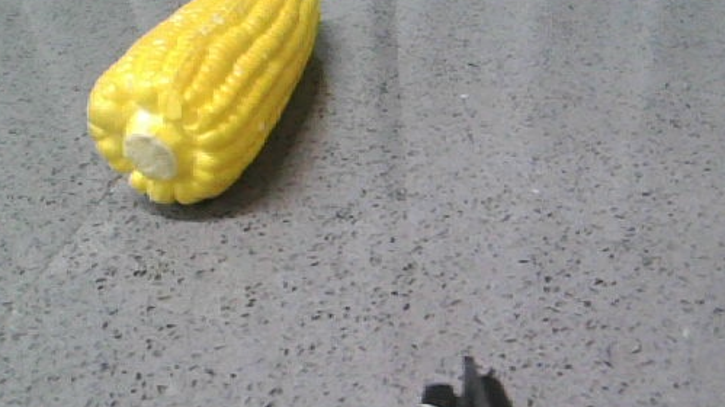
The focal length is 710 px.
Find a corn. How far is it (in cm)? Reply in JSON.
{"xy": [185, 111], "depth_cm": 21.7}
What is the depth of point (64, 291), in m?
0.210
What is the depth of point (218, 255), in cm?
22.4
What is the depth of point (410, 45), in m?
0.363
